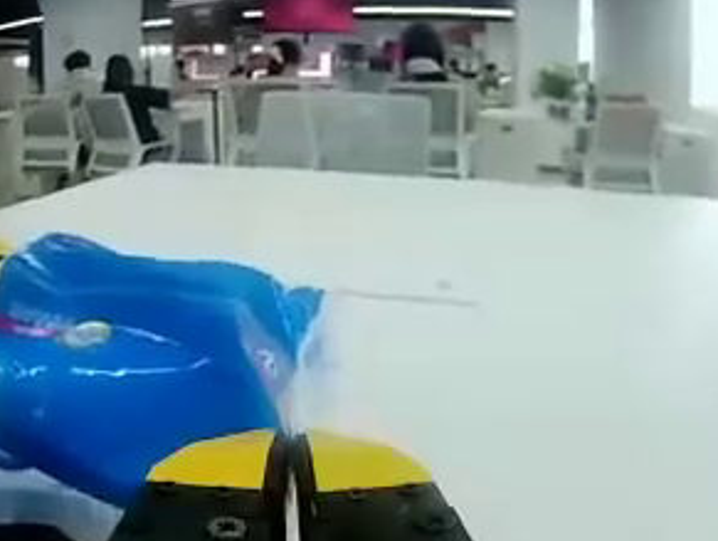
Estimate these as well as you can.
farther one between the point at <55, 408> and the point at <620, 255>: The point at <620, 255>.
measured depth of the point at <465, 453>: 291 millimeters.
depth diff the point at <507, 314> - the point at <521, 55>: -4475 millimeters.
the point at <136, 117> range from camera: 2950 millimeters.
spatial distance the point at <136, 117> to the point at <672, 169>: 3318 millimeters.
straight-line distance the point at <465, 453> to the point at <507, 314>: 199 millimeters.
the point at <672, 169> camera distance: 2728 millimeters.
